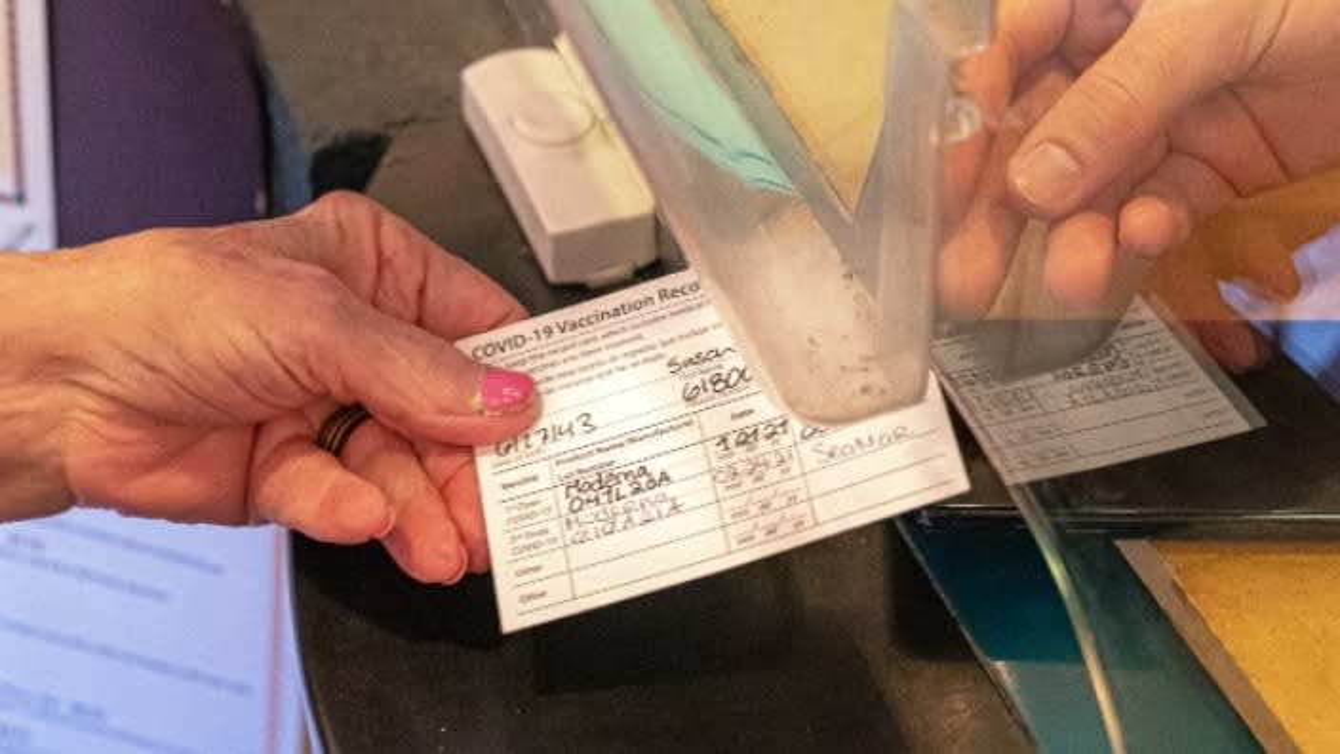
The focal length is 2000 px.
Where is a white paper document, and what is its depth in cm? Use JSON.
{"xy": [672, 459], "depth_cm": 41.8}
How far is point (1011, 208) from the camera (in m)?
0.362
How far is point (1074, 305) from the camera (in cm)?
39.9
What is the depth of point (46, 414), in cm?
45.5
